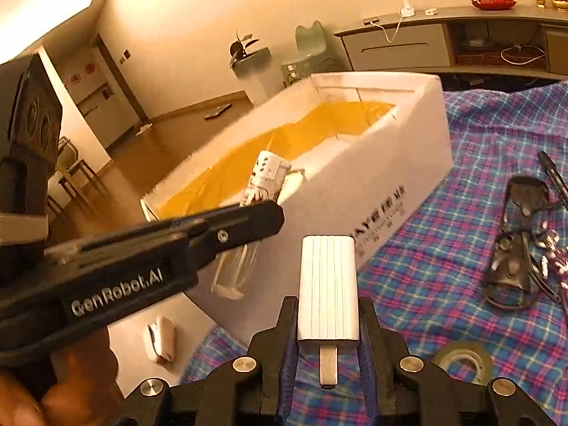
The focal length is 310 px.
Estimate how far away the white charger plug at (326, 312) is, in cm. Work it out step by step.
Real size ≈ 2.1 cm
Endpoints: (298, 312), (358, 312)
Size in the image = 358 − 298 = 60 px
Distance from the camera = focal length × real size / size in the image = 310 × 2.1 / 60 = 10.8 cm
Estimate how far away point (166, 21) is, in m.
2.511
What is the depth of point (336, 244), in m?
0.121
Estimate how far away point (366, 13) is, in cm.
161.6
